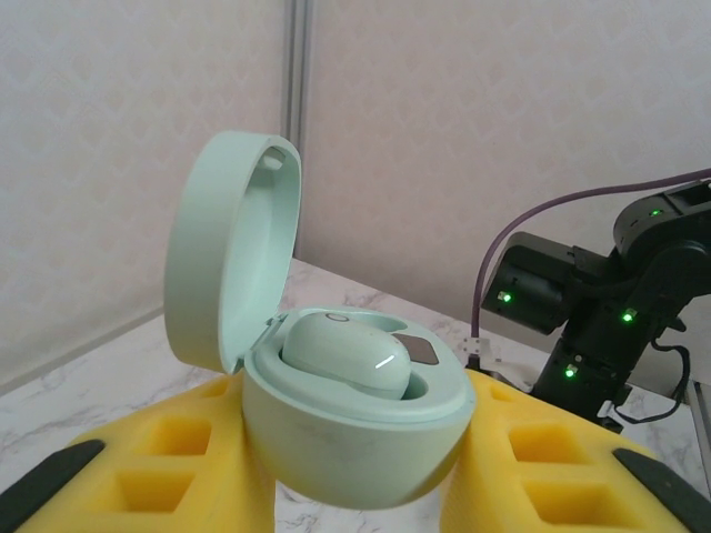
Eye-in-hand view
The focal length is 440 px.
Q1. How far back from the lens is the spot at pixel x=192, y=299, in cm? Reply in plain English.
A1. 7.5 cm or so.

Q2. How far back from the lens is the open mint case @ x=346, y=412, in cm? Reply in plain English.
A2. 6.6 cm or so.

Q3. How far back from the lens is the spot at pixel x=260, y=27, in cm? Reply in plain English.
A3. 68.8 cm or so.

Q4. How far back from the lens is the spot at pixel x=221, y=102, in cm? Reply in plain English.
A4. 66.8 cm or so.

Q5. How far back from the lens is the spot at pixel x=301, y=148, in cm? Reply in plain English.
A5. 83.8 cm or so.

Q6. How far back from the lens is the spot at pixel x=491, y=188, in cm? Reply in plain English.
A6. 69.7 cm or so.

Q7. Which lies at a shorter distance from the camera: the spot at pixel x=209, y=430 or the spot at pixel x=464, y=241? Reply in plain English.
A7. The nearer one is the spot at pixel x=209, y=430.

